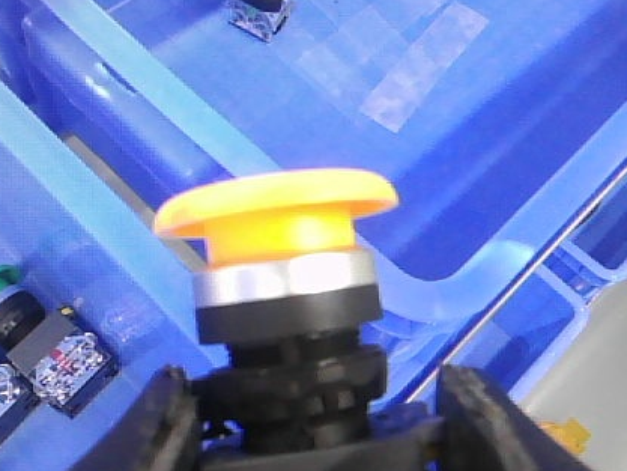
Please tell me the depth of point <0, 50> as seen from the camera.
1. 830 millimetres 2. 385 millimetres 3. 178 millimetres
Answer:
2
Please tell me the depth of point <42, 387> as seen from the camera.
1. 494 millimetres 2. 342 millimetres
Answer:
2
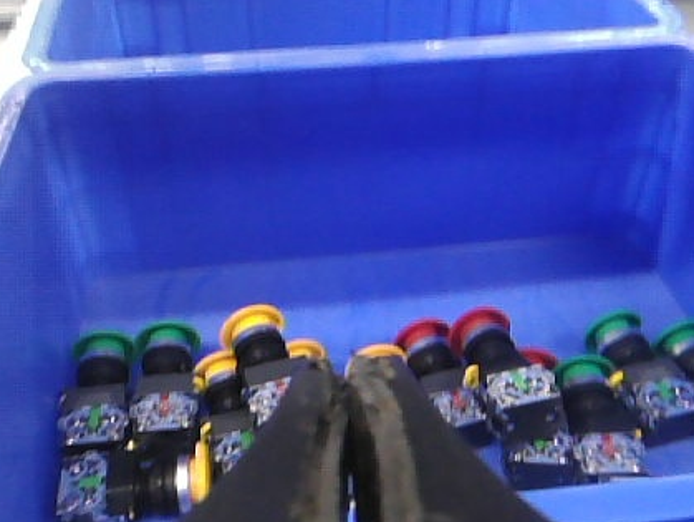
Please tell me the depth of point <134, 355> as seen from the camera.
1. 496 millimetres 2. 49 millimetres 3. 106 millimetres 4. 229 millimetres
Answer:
1
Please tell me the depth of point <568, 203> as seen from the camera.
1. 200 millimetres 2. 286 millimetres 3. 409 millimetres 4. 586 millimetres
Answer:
4
